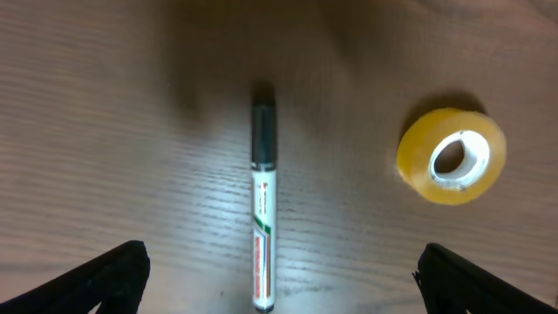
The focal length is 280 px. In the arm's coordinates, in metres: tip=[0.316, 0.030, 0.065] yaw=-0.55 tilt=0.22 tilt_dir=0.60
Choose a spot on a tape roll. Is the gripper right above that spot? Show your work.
Tape roll: at (448, 126)
Spot straight below the gripper: (269, 187)
Offset right in the picture ≈ 0.098 m
Offset up in the picture ≈ 0.035 m
Picture right, in the arm's axes = (cos(yaw), sin(yaw)) = (cos(-0.55), sin(-0.55)) = (0.853, -0.523)
Picture up, in the arm's axes = (-sin(yaw), cos(yaw)) = (0.523, 0.853)
Move = offset right · picture right + offset up · picture up = 0.098 · (0.853, -0.523) + 0.035 · (0.523, 0.853) = (0.102, -0.021) m
Goal = tip + move = (0.316, 0.030) + (0.102, -0.021) = (0.418, 0.009) m
Distance to move = √(0.102² + (-0.021)²) = 0.104 m
Lined up (within 0.02 m)? 0.104 ≥ 0.02, so no
